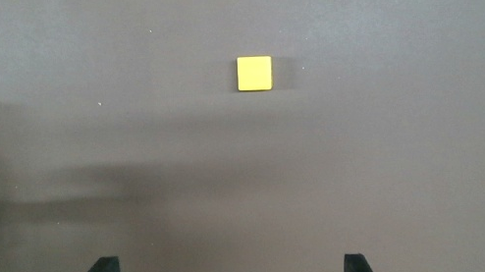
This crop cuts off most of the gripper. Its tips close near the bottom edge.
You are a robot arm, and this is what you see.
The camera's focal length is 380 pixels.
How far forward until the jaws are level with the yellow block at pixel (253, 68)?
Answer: 43.7 centimetres or so.
